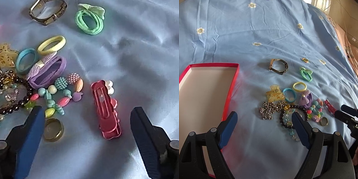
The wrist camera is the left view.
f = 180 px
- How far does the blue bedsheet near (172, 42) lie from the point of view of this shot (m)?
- Approximately 0.191m
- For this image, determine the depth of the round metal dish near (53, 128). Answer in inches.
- Approximately 6.1in
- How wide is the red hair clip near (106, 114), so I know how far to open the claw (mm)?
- Approximately 17mm
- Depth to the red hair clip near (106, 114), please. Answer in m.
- Approximately 0.147m
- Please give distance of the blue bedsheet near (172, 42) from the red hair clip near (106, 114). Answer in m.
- Approximately 0.113m
